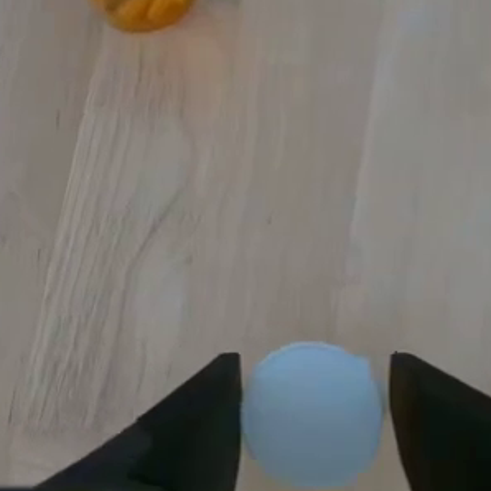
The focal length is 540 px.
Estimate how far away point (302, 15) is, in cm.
17.2
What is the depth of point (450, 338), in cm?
15.2
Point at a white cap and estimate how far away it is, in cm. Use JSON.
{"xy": [312, 416], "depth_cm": 9.4}
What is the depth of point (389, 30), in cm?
16.8
